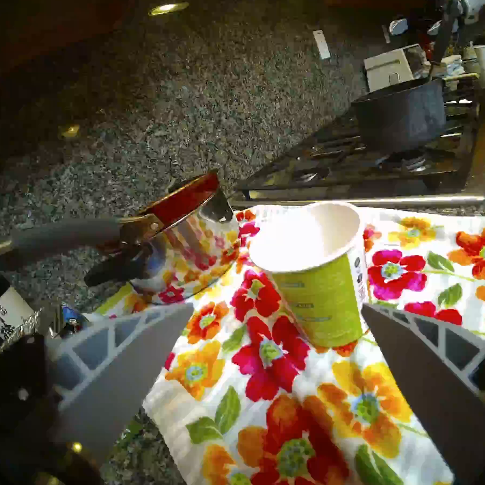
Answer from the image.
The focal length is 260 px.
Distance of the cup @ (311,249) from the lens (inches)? 8.9 in
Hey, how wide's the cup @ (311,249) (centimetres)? 6.6 cm
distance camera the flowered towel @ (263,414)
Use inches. 7.1 in
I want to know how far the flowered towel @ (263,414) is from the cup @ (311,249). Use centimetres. 13.3 cm
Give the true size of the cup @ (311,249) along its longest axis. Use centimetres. 11.3 cm
